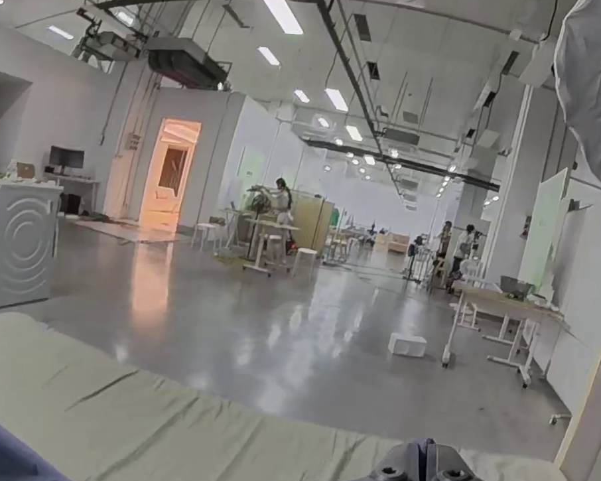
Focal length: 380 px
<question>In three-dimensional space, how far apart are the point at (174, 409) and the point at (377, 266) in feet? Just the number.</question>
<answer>21</answer>
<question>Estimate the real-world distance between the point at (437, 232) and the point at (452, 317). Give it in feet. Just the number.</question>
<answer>9</answer>
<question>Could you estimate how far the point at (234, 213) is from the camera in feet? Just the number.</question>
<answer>23</answer>
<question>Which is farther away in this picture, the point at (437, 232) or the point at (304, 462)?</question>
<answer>point at (437, 232)</answer>
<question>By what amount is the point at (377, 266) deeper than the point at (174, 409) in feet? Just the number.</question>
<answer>20</answer>
